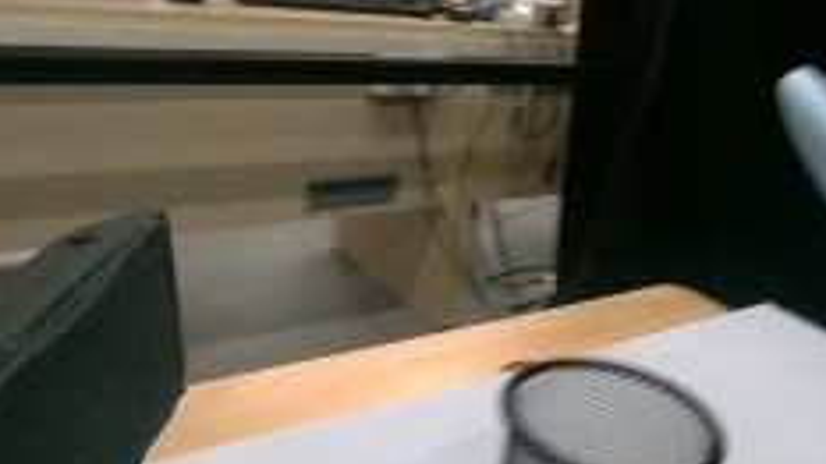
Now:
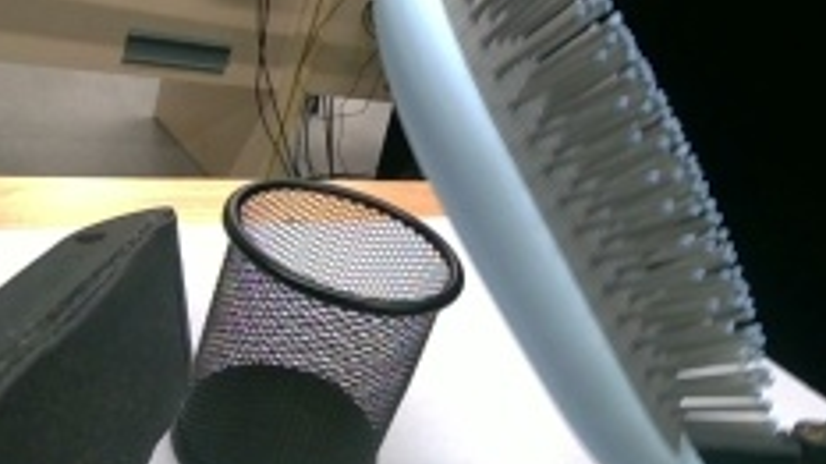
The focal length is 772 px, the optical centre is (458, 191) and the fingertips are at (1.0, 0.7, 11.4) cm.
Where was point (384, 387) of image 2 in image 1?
out of view
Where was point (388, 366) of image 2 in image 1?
out of view
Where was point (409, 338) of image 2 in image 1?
out of view
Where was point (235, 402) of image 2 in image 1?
out of view
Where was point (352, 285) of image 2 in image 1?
[623, 461]
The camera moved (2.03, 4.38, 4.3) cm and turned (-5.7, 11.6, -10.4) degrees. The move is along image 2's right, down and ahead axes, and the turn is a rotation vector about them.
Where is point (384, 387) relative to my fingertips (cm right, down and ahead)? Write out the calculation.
Same point in image 1: out of view, so can't triangulate
Estimated depth: about 27.2 cm
Right of the camera = (x - centre x) * depth / focal length = (384 - 458) * 27.2 / 772 = -2.6 cm
Down from the camera = (y - centre y) * depth / focal length = (387 - 191) * 27.2 / 772 = 6.9 cm
From the fingertips = (right, down, depth) - fingertips = (-2.6, 6.9, 27.2) - (1.0, 0.7, 11.4) = (-3.6, 6.2, 15.8) cm
If I closed now, would that point be between the fingertips? no
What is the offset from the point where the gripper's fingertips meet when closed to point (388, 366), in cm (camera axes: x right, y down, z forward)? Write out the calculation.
Same point in image 1: out of view, so can't triangulate
Estimated depth: about 26.7 cm
Right of the camera = (x - centre x) * depth / focal length = (388 - 458) * 26.7 / 772 = -2.4 cm
Down from the camera = (y - centre y) * depth / focal length = (366 - 191) * 26.7 / 772 = 6.1 cm
From the fingertips = (right, down, depth) - fingertips = (-2.4, 6.1, 26.7) - (1.0, 0.7, 11.4) = (-3.4, 5.4, 15.3) cm
If I closed now, would that point be between the fingertips? no
